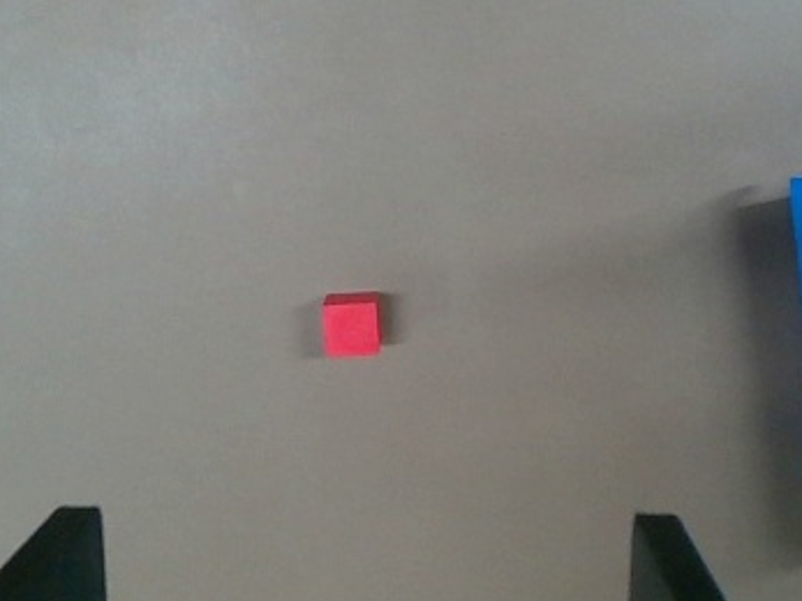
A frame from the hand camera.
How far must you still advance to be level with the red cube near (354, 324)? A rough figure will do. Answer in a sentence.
The forward offset of the red cube near (354, 324) from the gripper's fingertips along the approach axis is 41 cm.
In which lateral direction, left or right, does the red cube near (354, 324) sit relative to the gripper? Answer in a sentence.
To bring the tool in line with the red cube near (354, 324), nudge it left.
